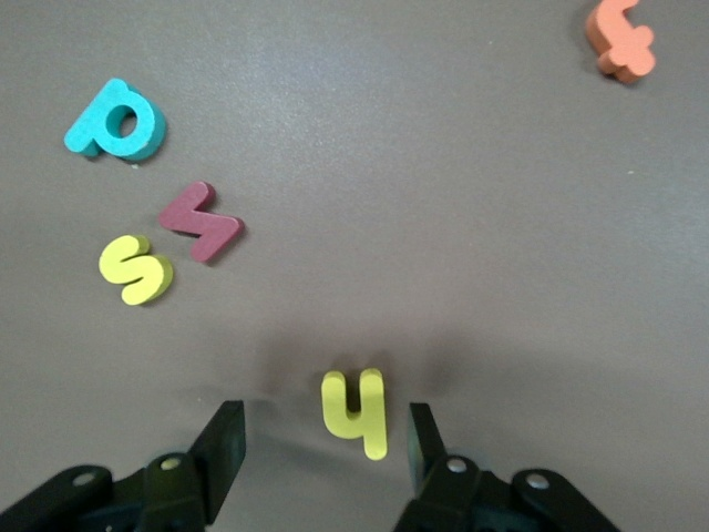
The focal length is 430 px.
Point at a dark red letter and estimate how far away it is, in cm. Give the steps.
Location: (201, 221)
Edge pixels: (177, 196), (225, 247)
Size in the image = √((225 - 177)² + (247 - 196)²) = 70 px
True size ≈ 2.5 cm
Distance = focal length × true size / size in the image = 430 × 2.5 / 70 = 15.4 cm
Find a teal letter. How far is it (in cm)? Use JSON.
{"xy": [113, 120], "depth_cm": 15.6}
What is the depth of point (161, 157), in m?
0.162
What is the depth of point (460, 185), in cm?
16.2
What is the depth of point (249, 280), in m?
0.165
